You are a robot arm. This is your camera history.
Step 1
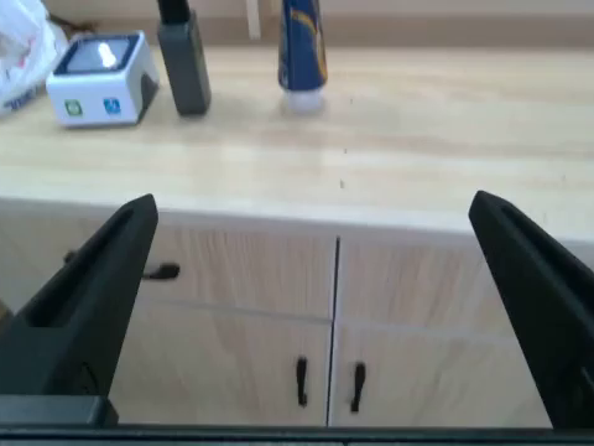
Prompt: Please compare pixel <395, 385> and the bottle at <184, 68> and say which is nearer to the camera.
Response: The bottle at <184, 68>.

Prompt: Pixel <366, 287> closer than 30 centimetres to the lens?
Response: No.

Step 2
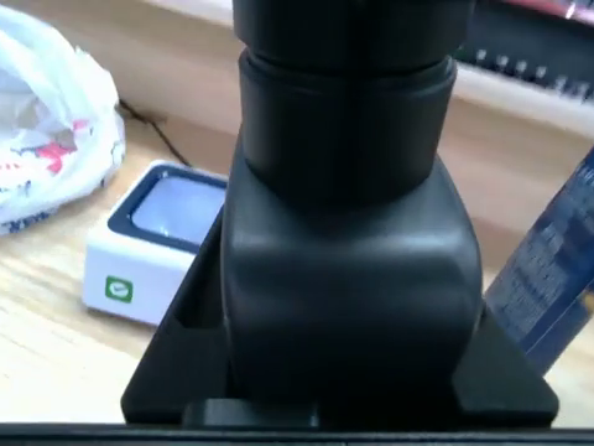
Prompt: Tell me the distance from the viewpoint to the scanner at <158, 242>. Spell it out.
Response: Twenty-six centimetres.

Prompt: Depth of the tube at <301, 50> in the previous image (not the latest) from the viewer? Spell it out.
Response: Forty-one centimetres.

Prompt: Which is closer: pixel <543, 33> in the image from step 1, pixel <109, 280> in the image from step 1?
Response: Pixel <109, 280> in the image from step 1.

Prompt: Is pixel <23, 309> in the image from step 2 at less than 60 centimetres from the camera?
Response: Yes.

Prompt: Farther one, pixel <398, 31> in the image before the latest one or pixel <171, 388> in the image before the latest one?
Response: Pixel <171, 388> in the image before the latest one.

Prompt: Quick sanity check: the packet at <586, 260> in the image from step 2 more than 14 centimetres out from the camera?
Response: Yes.

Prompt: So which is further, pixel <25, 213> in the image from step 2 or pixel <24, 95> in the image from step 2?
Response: Pixel <24, 95> in the image from step 2.

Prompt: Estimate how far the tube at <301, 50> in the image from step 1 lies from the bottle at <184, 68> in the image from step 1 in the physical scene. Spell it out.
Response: Thirteen centimetres.

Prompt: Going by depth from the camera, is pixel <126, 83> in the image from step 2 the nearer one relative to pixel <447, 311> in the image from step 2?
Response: No.

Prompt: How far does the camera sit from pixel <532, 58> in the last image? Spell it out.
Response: One hundred seventy-three centimetres.

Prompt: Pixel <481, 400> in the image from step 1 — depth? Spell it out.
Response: Fifty-seven centimetres.

